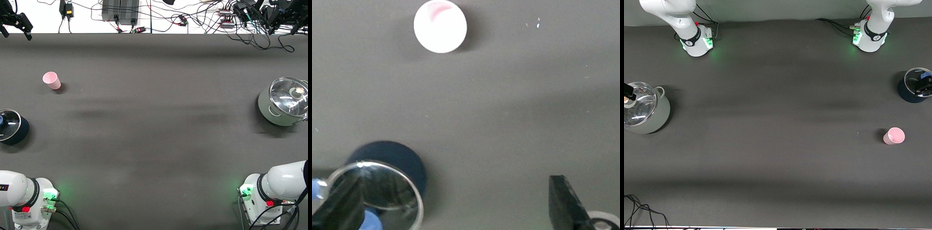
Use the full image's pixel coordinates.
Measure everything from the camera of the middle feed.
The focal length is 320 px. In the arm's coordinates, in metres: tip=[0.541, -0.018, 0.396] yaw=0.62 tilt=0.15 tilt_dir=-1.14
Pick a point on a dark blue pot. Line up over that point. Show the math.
Dark blue pot: pixel (388, 160)
Going straight down, the gripper lands at: (477, 59)
Gap right in the picture ~ -0.154 m
Gap up in the picture ~ -0.161 m
Picture right, in the arm's axes = (cos(yaw), sin(yaw)) = (cos(0.62), sin(0.62)) = (0.814, 0.581)
Picture up, in the arm's axes = (-sin(yaw), cos(yaw)) = (-0.581, 0.814)
Move = gap right * picture right + gap up * picture up = -0.154 * (0.814, 0.581) + (-0.161) * (-0.581, 0.814) = (-0.032, -0.221) m
New position = tip + move = (0.541, -0.018) + (-0.032, -0.221) = (0.509, -0.239) m
Distance to move = sqrt((-0.032)**2 + (-0.221)**2) = 0.223 m
Lined up to begin with (within 0.02 m)? 0.223 >= 0.02, so no
